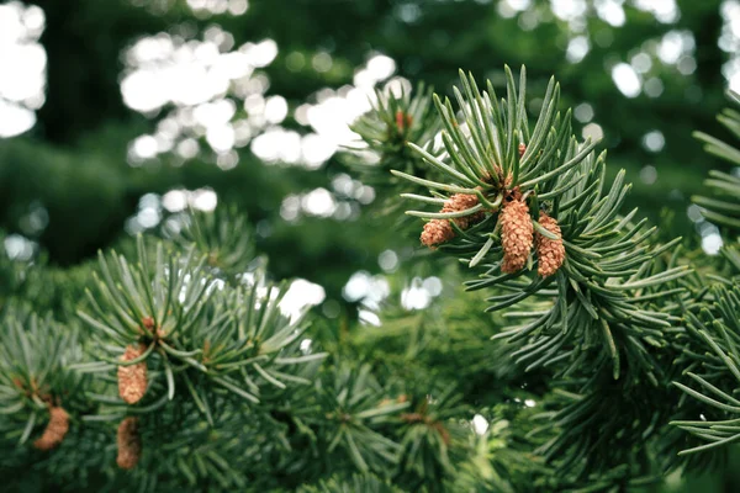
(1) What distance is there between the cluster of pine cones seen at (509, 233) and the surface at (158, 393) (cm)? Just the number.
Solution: 14
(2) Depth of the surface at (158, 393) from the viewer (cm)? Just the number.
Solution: 34
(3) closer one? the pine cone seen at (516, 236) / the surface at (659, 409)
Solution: pine cone seen at (516, 236)
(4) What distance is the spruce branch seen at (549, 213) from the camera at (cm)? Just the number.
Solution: 27
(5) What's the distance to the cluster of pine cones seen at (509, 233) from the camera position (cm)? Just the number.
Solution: 25
